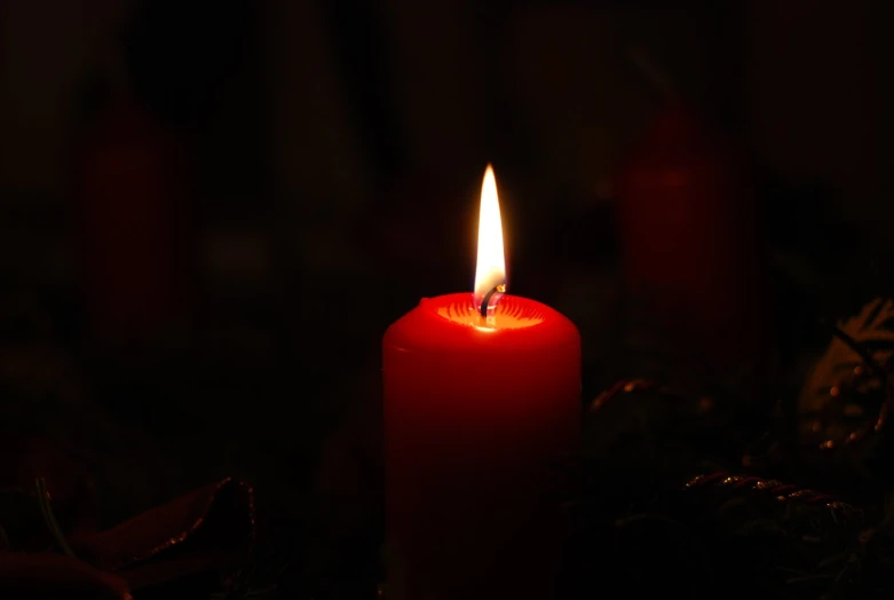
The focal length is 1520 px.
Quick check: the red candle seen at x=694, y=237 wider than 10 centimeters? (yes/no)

No.

